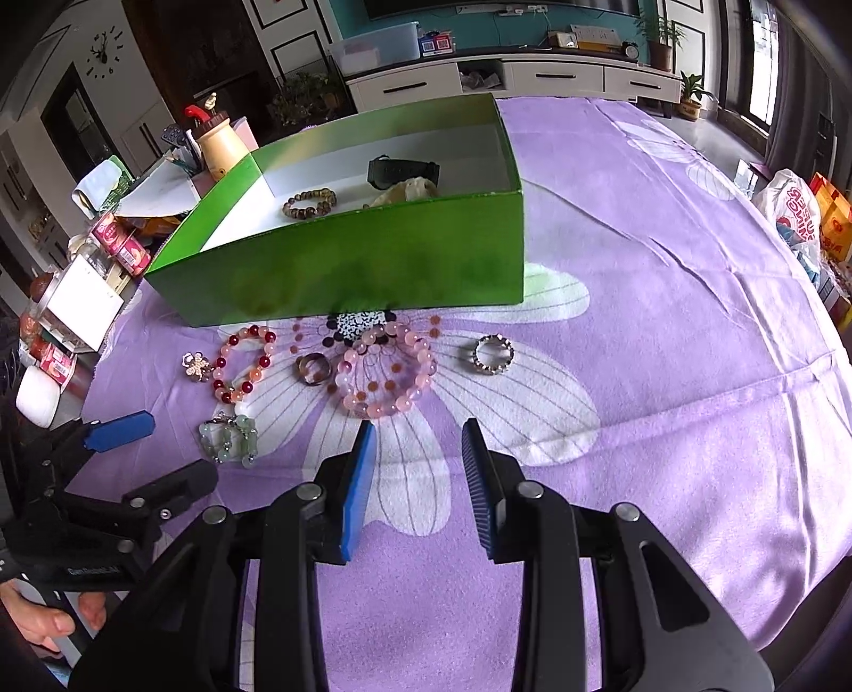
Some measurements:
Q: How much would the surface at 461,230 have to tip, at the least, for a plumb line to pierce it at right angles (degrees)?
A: Approximately 89°.
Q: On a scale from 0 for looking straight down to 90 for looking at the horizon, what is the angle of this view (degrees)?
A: Approximately 36°.
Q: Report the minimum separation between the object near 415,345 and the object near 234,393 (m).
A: Approximately 0.054 m.
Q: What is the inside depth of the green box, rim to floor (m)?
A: Approximately 0.070 m.
